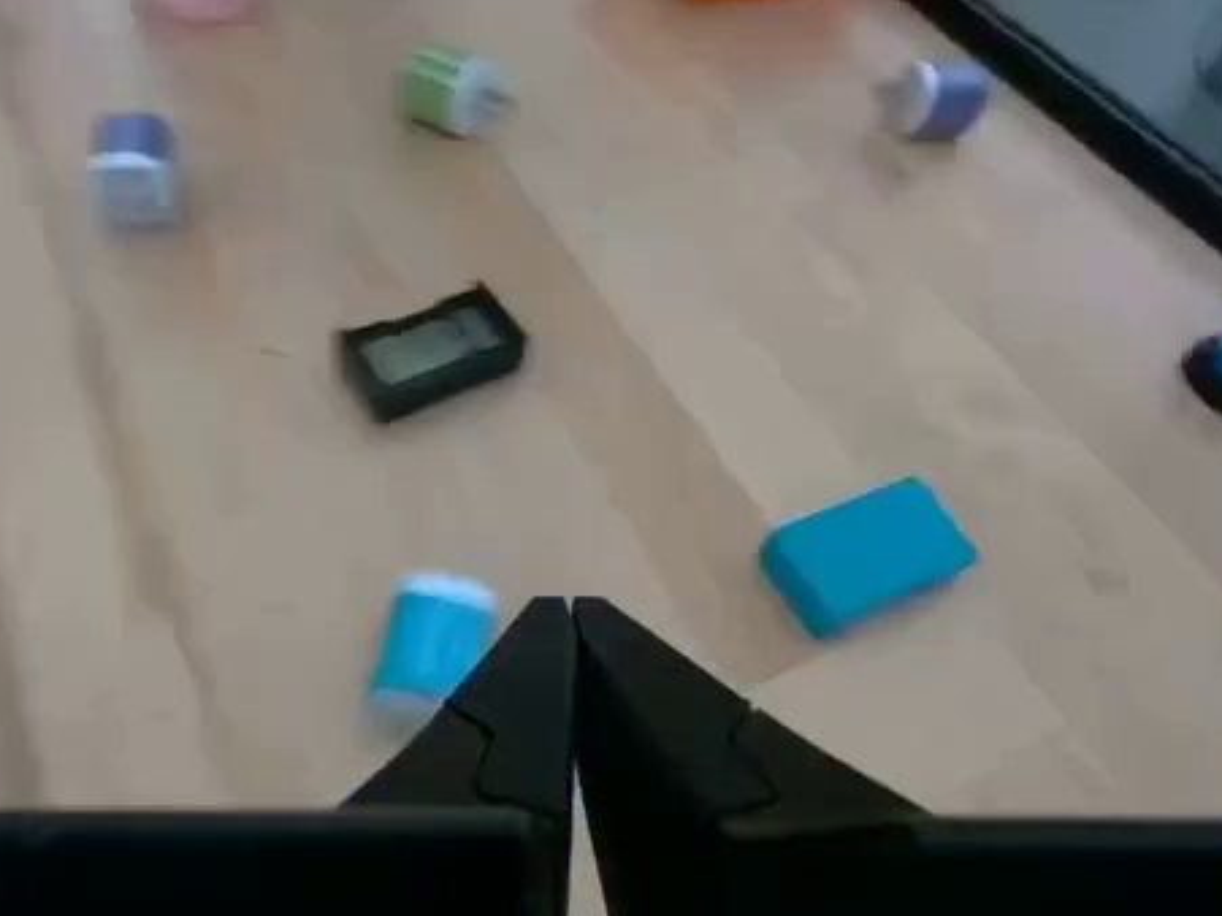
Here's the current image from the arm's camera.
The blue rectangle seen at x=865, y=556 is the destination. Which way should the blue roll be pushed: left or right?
right
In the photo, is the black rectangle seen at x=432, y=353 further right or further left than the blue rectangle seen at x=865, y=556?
left
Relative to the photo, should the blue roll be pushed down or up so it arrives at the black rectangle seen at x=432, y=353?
up
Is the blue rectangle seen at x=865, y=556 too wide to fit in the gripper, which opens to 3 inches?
no
